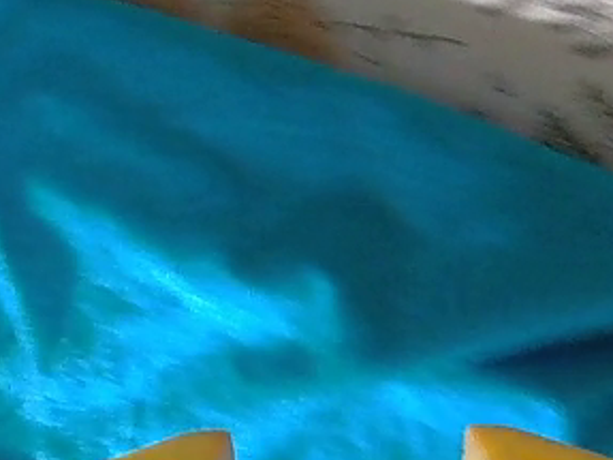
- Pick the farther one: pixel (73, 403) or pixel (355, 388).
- pixel (73, 403)
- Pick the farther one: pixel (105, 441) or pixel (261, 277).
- pixel (105, 441)
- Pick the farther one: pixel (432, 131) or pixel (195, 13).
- pixel (195, 13)
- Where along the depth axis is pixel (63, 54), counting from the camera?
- 6.7 inches
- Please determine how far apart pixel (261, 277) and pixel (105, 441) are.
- 3.8 inches
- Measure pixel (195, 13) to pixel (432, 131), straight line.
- 2.9 inches
